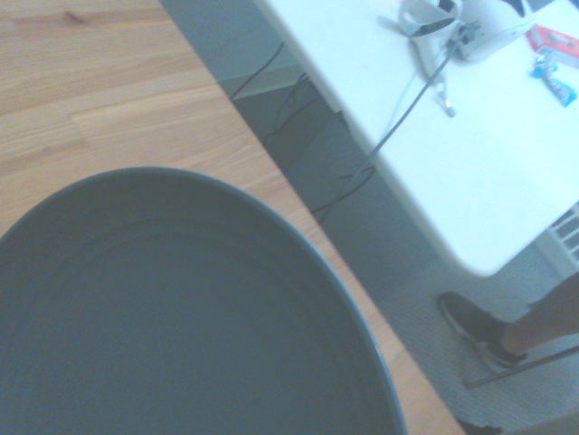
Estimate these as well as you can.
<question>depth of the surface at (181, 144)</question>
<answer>Its depth is about 0.572 m.</answer>
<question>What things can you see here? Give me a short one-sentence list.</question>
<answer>A dark round plate or pan on a wooden surface, a white table with cables and a white device on it, and a person's foot in a dark shoe.</answer>
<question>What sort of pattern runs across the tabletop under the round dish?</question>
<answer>Wood grain in joined strips</answer>
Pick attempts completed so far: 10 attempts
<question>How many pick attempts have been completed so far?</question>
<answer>10 attempts</answer>
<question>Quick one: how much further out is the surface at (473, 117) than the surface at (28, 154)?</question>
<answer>It's 0.339 m farther away.</answer>
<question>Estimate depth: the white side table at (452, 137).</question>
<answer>It's 0.777 m away.</answer>
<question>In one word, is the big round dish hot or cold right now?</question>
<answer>Unknown</answer>
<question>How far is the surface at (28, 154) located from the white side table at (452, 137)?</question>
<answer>About 0.546 m.</answer>
